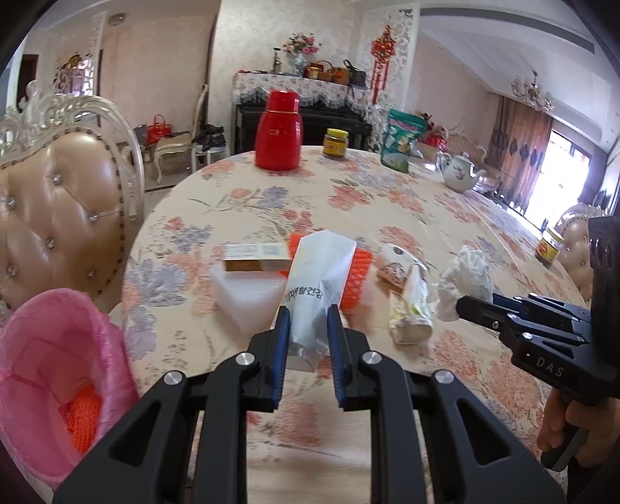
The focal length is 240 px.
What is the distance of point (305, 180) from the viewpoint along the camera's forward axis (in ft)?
2.035

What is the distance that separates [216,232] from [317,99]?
8.125ft

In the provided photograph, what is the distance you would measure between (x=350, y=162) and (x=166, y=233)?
2.274 ft

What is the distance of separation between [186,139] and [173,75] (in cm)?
151.9

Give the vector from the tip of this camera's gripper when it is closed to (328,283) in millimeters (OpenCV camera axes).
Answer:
(12, -18, 7)

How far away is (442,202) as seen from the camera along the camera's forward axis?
26.75 inches

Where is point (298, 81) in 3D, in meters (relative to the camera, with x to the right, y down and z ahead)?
(-0.110, -1.802, 2.002)

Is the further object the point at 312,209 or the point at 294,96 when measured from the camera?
the point at 294,96

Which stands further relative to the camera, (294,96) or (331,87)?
(331,87)

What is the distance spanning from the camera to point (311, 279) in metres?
0.136

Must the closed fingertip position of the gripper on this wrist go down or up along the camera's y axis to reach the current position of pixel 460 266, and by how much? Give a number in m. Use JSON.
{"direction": "up", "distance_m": 0.026}

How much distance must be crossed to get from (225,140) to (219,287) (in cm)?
237.0

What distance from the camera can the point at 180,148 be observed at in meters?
2.175

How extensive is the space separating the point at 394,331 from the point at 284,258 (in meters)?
0.151

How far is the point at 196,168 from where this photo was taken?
7.422ft

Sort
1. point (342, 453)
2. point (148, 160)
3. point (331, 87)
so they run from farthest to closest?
point (148, 160) > point (331, 87) > point (342, 453)

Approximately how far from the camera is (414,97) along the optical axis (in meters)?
3.020

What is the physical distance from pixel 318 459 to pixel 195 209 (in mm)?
445

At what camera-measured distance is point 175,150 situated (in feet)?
7.108

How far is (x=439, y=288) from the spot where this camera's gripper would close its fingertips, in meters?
0.120

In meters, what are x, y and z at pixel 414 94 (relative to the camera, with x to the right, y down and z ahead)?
(1.739, -2.642, 2.982)

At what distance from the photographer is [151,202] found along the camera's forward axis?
6.634ft

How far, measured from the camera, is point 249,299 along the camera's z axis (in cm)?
21.8

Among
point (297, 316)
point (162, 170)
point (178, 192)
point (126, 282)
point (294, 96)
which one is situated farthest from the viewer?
point (162, 170)

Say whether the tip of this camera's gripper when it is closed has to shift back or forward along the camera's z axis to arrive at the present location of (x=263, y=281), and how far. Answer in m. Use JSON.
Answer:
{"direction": "forward", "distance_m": 0.102}

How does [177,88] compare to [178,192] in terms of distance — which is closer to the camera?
[178,192]

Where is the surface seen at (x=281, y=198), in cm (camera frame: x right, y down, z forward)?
(-6.0, -12.2, 50.6)
